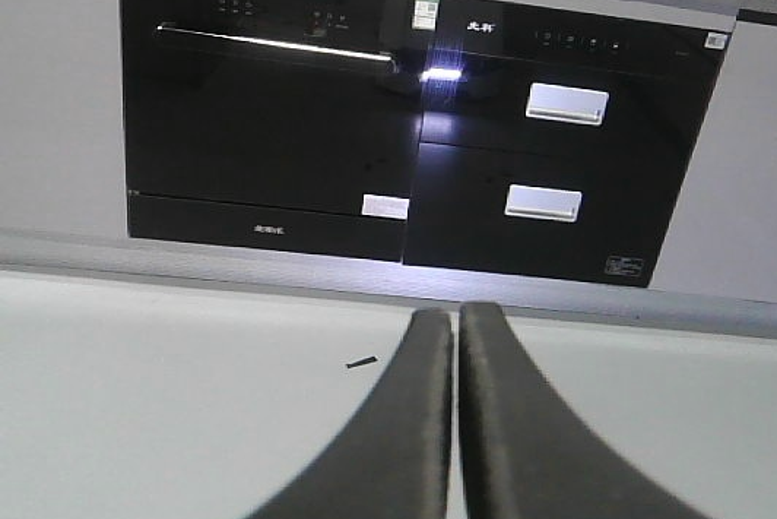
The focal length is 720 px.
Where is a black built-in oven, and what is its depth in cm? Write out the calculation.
Pixel: (313, 114)
Opposite edges: (125, 91), (683, 169)
Size in the image = √((683 - 125)² + (169 - 91)²) = 563 px
Physical size ≈ 115.2 cm
Depth = focal length · physical size / size in the image = 720 · 115.2 / 563 = 147.3 cm
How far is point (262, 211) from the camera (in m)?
1.543
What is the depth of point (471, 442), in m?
0.098
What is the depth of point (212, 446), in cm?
121.0
